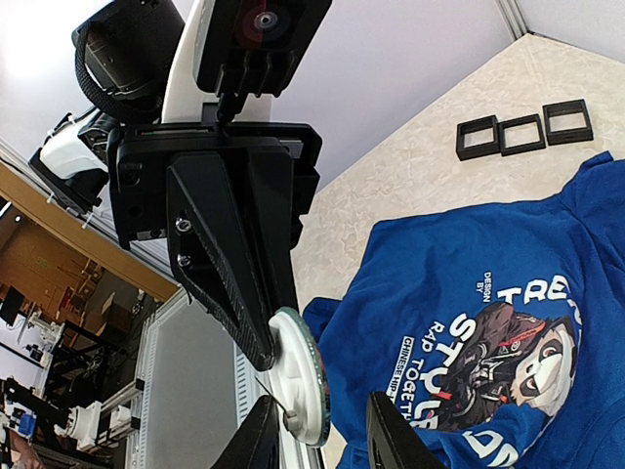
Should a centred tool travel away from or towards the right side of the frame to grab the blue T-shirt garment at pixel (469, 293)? Towards.
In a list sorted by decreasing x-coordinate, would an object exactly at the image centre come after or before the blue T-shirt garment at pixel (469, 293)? After.
